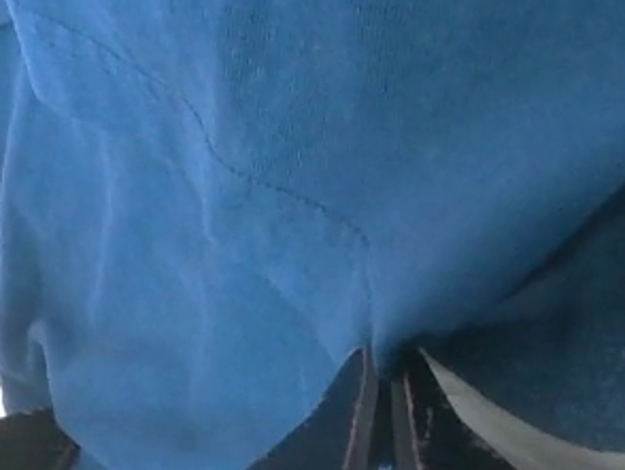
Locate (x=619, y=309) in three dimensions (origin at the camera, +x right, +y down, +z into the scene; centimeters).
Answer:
(4.6, 1.1, 11.9)

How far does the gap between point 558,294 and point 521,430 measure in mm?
26

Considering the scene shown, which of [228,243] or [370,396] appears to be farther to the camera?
[228,243]

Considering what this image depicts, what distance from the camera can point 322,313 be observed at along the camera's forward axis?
0.166 meters

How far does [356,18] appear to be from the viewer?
0.135 meters

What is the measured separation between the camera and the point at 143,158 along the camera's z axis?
21.6cm

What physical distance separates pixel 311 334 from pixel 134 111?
2.86 inches

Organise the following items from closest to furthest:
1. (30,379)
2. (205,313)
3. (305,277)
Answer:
(305,277) < (205,313) < (30,379)

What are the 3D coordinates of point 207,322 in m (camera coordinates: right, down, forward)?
(-0.026, 0.022, 0.208)

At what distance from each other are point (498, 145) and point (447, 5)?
22 mm

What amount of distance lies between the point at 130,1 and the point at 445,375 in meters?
0.099

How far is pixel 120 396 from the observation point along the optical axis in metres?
0.249

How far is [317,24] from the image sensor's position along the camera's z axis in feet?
0.464

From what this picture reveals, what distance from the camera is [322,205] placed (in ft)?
0.510

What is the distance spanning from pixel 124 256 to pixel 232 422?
0.058 m

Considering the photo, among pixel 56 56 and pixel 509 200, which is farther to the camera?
pixel 56 56

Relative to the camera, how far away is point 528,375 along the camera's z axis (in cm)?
13.4

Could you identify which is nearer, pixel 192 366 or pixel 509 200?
pixel 509 200

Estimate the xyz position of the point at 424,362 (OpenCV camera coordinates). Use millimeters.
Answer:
(19, 21, 136)

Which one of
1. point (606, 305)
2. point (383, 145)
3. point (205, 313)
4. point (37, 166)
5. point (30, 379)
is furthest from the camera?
point (30, 379)

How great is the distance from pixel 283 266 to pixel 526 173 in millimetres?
64

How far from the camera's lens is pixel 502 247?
0.417 feet

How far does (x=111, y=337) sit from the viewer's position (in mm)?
253
